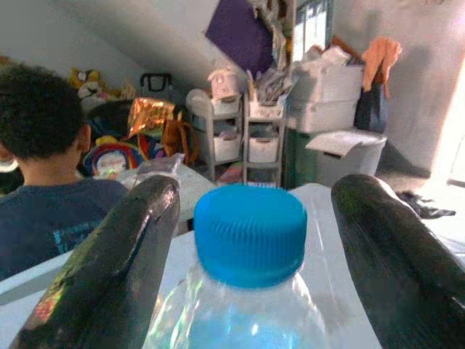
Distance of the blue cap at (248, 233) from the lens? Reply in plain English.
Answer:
The camera is separated from the blue cap at (248, 233) by 6.9 cm.
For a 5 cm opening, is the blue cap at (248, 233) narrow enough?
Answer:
yes
